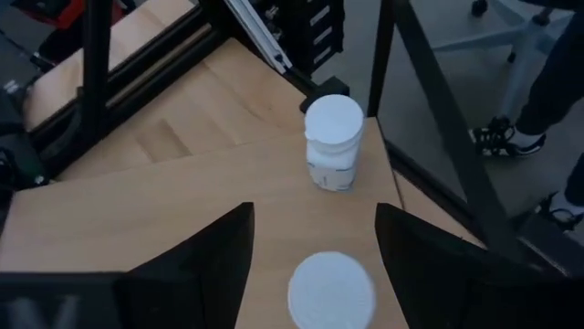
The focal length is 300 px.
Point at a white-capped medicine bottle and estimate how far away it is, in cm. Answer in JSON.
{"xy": [333, 119], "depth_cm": 19.5}
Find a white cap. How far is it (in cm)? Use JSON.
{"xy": [331, 293], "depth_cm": 14.8}
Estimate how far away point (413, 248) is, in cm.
8.2
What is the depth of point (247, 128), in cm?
36.1
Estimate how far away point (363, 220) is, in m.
0.252
